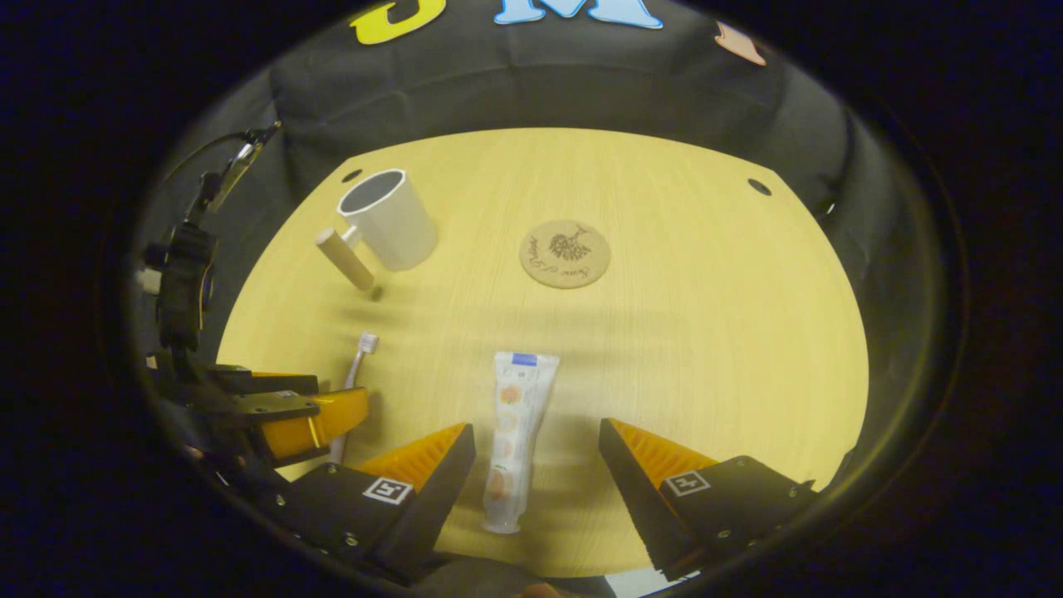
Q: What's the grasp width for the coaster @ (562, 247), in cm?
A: about 9.1 centimeters
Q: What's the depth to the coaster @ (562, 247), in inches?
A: about 10.4 inches
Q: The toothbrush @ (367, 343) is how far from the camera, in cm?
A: about 21.8 centimeters
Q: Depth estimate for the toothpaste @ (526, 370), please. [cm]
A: about 19.3 centimeters
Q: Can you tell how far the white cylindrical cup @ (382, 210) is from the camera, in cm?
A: about 19.1 centimeters
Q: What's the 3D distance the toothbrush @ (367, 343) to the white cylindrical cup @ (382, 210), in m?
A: about 0.140 meters
